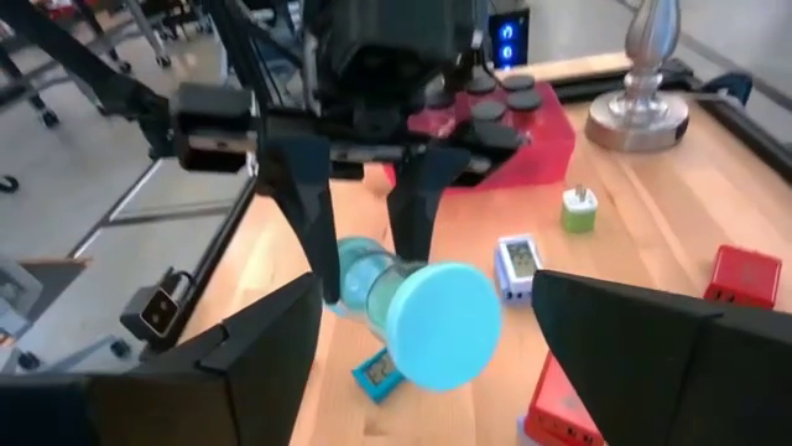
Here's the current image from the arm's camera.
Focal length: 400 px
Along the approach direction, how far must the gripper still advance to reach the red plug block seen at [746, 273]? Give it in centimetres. 22.3 centimetres
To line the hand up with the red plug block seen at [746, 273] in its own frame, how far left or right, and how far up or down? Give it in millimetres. right: 304 millimetres; down: 113 millimetres
